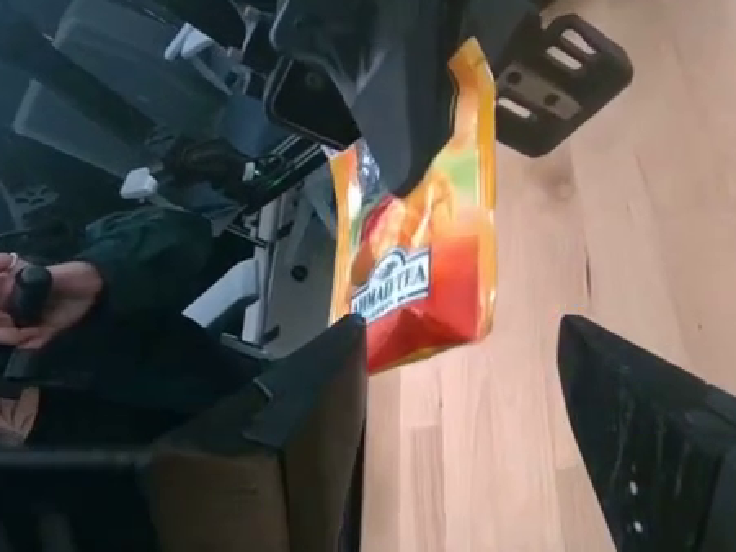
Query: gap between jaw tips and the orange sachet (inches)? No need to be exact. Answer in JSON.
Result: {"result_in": 1}
